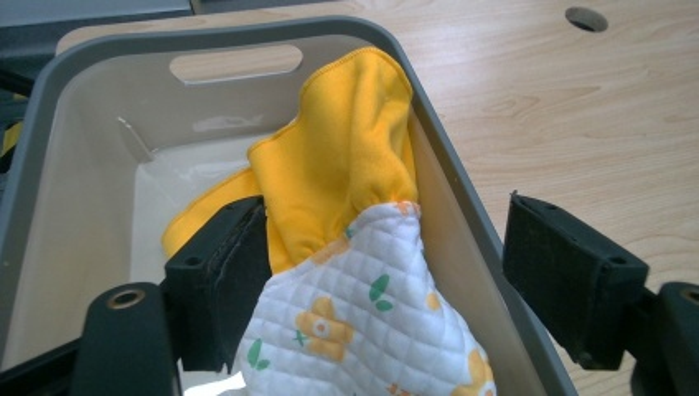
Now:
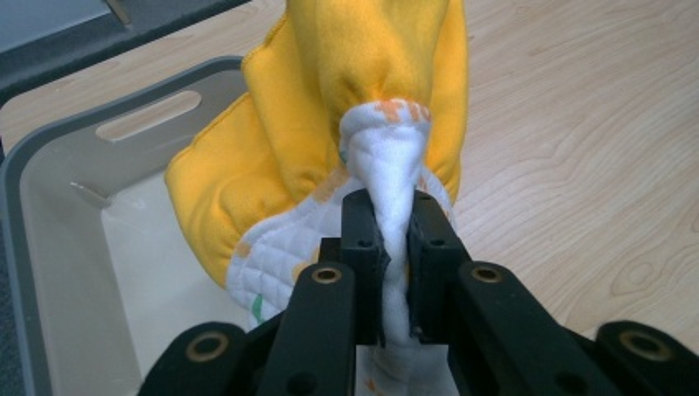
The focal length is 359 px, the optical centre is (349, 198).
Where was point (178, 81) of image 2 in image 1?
[287, 30]
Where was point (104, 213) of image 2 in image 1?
[141, 168]
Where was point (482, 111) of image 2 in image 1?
[609, 167]
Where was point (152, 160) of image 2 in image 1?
[217, 122]
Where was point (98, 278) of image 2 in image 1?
[111, 241]
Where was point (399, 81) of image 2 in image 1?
moved
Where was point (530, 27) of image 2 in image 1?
[665, 92]
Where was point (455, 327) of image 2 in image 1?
on the gripper
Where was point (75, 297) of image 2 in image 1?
[77, 256]
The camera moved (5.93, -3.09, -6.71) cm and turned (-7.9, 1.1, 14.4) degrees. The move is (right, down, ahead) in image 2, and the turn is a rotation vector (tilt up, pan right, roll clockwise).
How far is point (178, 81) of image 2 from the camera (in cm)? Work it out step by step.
In image 1: (287, 30)
Lens distortion: small
Corrected for the turn = (287, 30) rotated by (7.9, -1.1, -14.4) degrees = (225, -11)
Disparity in y = -11 - 81 = -92 px
Pixels from centre = -11 - 198 = -209 px
Depth = (focal length × move down - pixels from centre × move ahead) / disparity = (359 × (-3.09) - (-209) × (-6.71)) / (-92) = (-1109.31 - 1402.39) / (-92) = -2511.7 / (-92) = 27.3 cm
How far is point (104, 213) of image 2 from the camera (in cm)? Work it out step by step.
In image 1: (141, 168)
Lens distortion: small
Corrected for the turn = (141, 168) rotated by (7.9, -1.1, -14.4) degrees = (122, 173)
Disparity in y = 173 - 213 = -40 px
Pixels from centre = 173 - 198 = -25 px
Depth = (focal length × move down - pixels from centre × move ahead) / disparity = (359 × (-3.09) - (-25) × (-6.71)) / (-40) = (-1109.31 - 167.75) / (-40) = -1277.06 / (-40) = 31.9 cm
